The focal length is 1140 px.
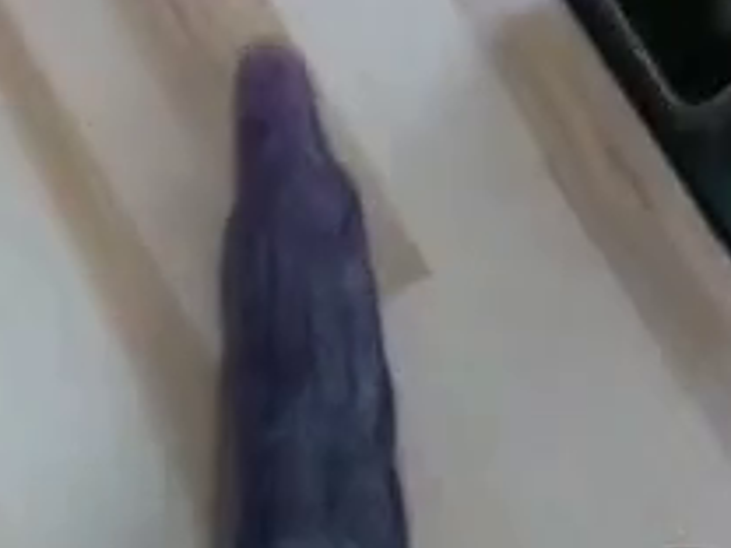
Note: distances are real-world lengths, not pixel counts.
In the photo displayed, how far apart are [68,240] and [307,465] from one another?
0.197 ft

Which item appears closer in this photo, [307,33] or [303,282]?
[303,282]

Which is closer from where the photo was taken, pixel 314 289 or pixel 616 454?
pixel 314 289

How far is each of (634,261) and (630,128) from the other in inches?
1.07

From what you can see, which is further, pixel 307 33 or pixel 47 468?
pixel 307 33

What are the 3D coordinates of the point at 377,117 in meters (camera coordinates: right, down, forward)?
(0.001, -0.028, 0.213)

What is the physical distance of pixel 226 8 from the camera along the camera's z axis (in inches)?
8.30

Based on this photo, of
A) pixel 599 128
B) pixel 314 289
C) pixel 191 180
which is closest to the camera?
pixel 314 289

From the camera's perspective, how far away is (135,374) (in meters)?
0.182

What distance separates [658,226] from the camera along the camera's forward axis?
0.730 ft

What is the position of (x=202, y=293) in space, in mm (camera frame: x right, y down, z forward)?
(-28, 3, 190)

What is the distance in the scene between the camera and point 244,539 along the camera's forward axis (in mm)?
152

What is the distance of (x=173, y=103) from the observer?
0.201 meters

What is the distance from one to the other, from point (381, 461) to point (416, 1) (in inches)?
3.91

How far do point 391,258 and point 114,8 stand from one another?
0.066 m

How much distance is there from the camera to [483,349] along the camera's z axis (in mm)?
203

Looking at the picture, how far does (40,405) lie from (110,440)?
1.3 cm

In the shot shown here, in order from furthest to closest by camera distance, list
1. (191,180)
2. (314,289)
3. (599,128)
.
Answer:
(599,128) → (191,180) → (314,289)

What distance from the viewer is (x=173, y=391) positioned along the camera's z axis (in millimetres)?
183

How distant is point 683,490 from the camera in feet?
0.672

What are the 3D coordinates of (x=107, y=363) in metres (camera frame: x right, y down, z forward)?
(-0.042, 0.014, 0.181)

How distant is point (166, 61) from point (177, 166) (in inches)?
0.80

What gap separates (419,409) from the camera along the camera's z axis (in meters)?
0.195
